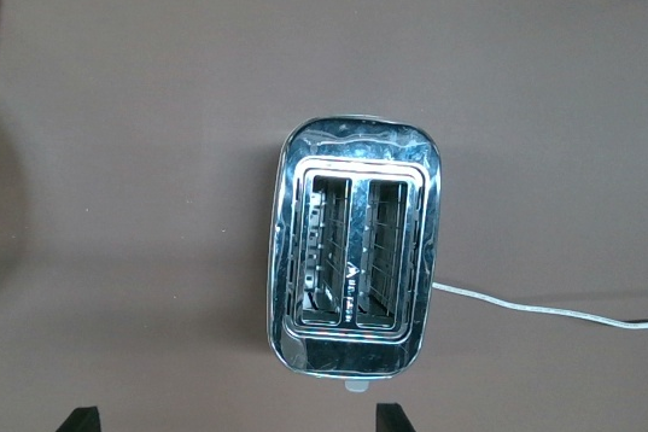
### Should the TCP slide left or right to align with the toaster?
The toaster is positioned to the gripper's right.

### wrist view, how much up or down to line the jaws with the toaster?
In the gripper frame, the toaster's up/down displacement from the approach line is 0.3 inches up.

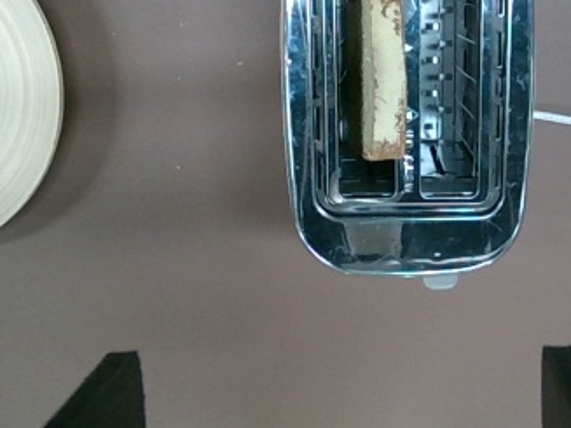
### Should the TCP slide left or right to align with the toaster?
The toaster is positioned to the gripper's right.

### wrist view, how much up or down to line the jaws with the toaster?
In the gripper frame, the toaster's up/down displacement from the approach line is 1.5 inches up.

